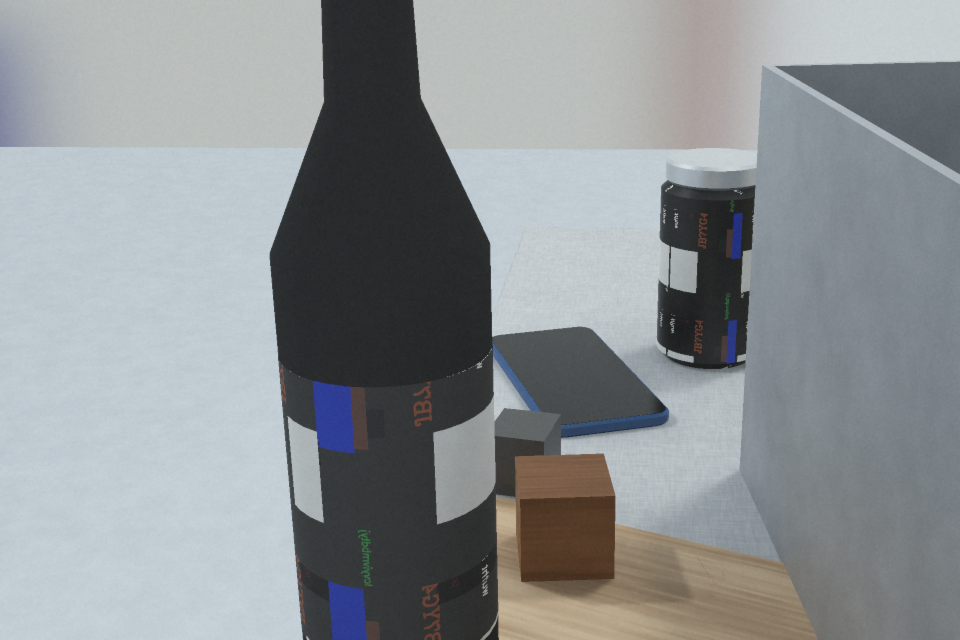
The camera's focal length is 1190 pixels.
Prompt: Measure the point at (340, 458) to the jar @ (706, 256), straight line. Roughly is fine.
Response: 42 centimeters

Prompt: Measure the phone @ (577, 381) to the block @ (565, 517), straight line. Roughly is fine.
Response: 22 centimeters

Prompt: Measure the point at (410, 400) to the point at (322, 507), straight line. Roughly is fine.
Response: 5 centimeters

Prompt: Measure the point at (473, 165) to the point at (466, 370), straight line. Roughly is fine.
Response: 446 centimeters

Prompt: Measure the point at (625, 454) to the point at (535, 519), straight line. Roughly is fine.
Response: 15 centimeters

